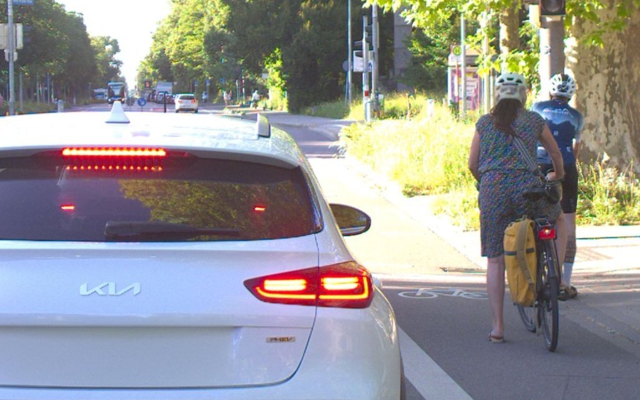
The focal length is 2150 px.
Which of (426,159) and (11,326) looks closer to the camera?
(11,326)

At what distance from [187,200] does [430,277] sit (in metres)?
12.7

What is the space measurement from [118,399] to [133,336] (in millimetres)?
183

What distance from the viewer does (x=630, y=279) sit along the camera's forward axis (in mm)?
18172

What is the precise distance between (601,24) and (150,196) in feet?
65.6

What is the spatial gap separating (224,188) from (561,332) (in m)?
7.27

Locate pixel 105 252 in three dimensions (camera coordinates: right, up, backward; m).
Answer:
(-0.61, -0.15, -6.13)

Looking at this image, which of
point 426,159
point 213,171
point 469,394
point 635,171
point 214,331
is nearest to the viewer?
point 214,331

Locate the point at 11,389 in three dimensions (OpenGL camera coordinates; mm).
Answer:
(-876, -536, -6104)

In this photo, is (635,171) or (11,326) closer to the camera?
(11,326)

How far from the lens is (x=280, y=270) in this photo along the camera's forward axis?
6.21 m

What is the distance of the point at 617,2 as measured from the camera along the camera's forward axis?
25.3 metres

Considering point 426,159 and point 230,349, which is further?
point 426,159

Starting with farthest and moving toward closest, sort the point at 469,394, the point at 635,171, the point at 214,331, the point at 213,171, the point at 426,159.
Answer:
the point at 426,159 → the point at 635,171 → the point at 469,394 → the point at 213,171 → the point at 214,331

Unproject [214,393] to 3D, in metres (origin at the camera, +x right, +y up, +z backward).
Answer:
(-0.30, -0.55, -6.12)

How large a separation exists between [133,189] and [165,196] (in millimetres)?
106

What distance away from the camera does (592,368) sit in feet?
41.9

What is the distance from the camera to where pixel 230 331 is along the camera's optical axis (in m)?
6.11

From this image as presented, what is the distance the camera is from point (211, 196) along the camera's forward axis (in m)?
6.46

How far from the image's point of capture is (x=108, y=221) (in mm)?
6212

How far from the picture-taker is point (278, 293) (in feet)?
20.3

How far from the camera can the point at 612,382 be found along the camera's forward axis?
1208 centimetres

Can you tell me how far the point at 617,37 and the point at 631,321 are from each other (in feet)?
31.7
